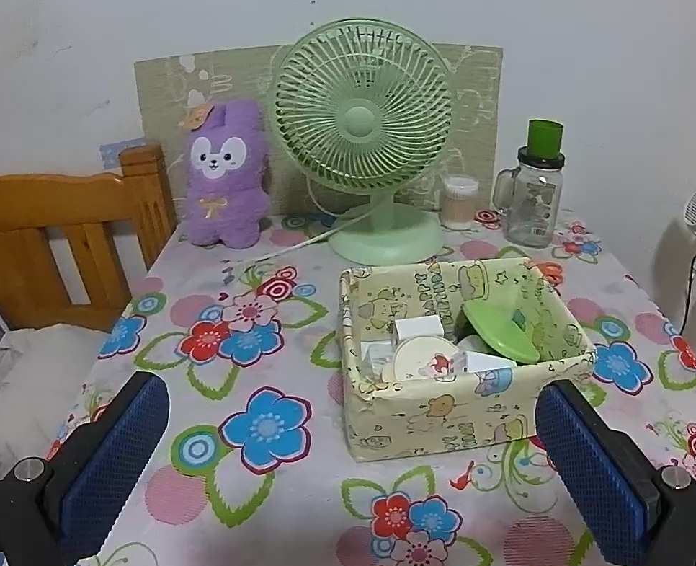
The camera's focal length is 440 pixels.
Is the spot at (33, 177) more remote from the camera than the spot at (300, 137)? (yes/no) Yes
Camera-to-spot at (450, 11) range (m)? 0.574 m
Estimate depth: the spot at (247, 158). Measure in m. 0.617 m
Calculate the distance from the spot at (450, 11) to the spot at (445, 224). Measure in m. 0.344 m
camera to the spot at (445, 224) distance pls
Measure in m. 0.698 m
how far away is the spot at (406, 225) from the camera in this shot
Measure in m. 0.658 m
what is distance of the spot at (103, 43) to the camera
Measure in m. 0.568 m
